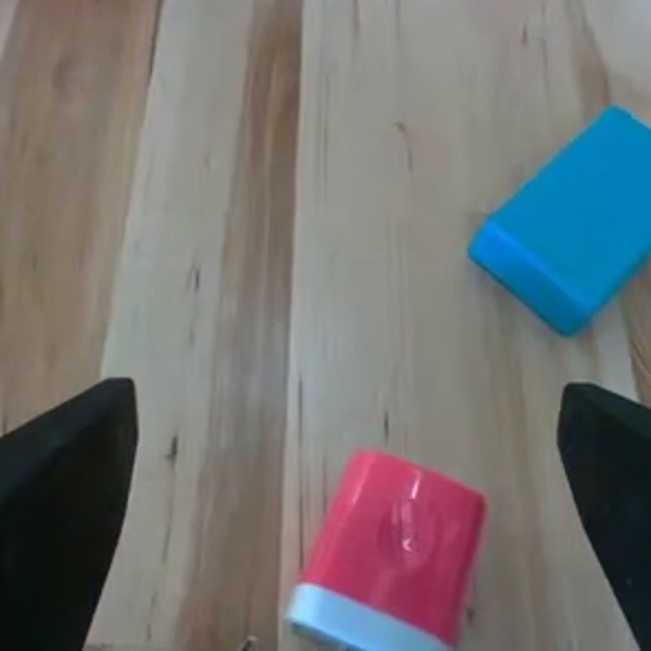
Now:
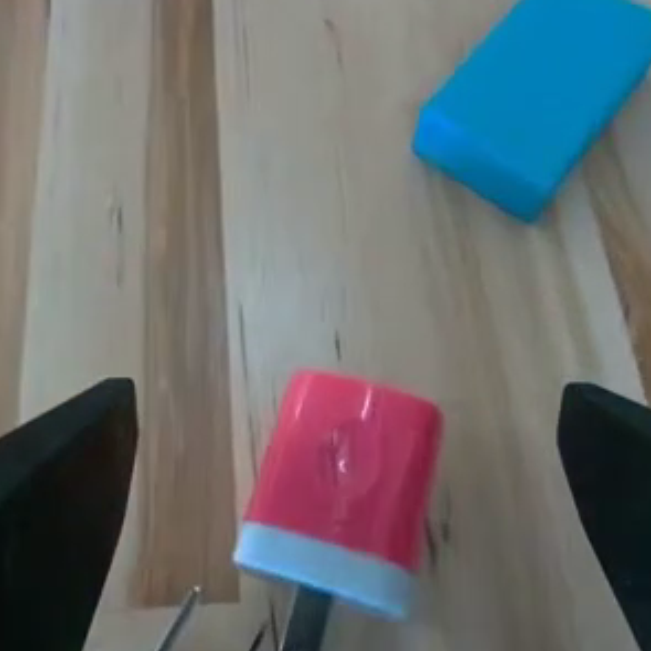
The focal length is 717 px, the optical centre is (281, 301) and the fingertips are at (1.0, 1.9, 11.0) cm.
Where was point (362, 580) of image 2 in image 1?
[405, 650]
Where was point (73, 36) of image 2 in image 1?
[170, 104]
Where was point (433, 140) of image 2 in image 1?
[489, 248]
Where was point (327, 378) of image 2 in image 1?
[387, 459]
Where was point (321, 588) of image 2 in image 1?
out of view
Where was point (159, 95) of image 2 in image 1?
[243, 175]
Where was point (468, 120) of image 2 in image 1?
[524, 235]
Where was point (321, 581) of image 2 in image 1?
[368, 646]
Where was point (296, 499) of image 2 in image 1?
[351, 568]
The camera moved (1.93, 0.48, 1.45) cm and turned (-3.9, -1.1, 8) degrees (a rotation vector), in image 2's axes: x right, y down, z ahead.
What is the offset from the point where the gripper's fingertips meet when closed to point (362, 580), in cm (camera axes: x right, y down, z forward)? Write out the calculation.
In image 1: (405, 650)
Lens distortion: small
Corrected for the turn = (405, 650) rotated by (3.9, 1.1, -8) degrees = (458, 572)
Shift in x = 458 - 362 = 96 px
Pixels from centre = 458 - 281 = 177 px
Depth = (focal length * move right - pixels from centre * move ahead) / shift = (717 * 1.93 - 177 * 1.45) / 96 = (1383.81 - 256.65) / 96 = 1127.16 / 96 = 11.7 cm
Right of the camera = (x - centre x) * depth / focal length = (362 - 281) * 11.7 / 717 = 1.3 cm
Down from the camera = (y - centre y) * depth / focal length = (580 - 301) * 11.7 / 717 = 4.6 cm
Offset = (right, down, depth) - fingertips = (1.3, 4.6, 11.7) - (1.0, 1.9, 11.0) = (0.3, 2.7, 0.7) cm
Between the fingers? no
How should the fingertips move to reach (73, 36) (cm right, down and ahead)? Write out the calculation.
In image 1: (170, 104)
Lens distortion: small
Corrected for the turn = (170, 104) rotated by (3.9, 1.1, -8) degrees = (152, 68)
Shift in x = 152 - 73 = 79 px
Pixels from centre = 152 - 281 = -129 px
Depth = (focal length * move right - pixels from centre * move ahead) / shift = (717 * 1.93 - (-129) * 1.45) / 79 = (1383.81 - (-187.05)) / 79 = 1570.86 / 79 = 19.9 cm
Right of the camera = (x - centre x) * depth / focal length = (73 - 281) * 19.9 / 717 = -5.8 cm
Down from the camera = (y - centre y) * depth / focal length = (36 - 301) * 19.9 / 717 = -7.4 cm
Offset = (right, down, depth) - fingertips = (-5.8, -7.4, 19.9) - (1.0, 1.9, 11.0) = (-6.8, -9.3, 8.9) cm
Between the fingers? no
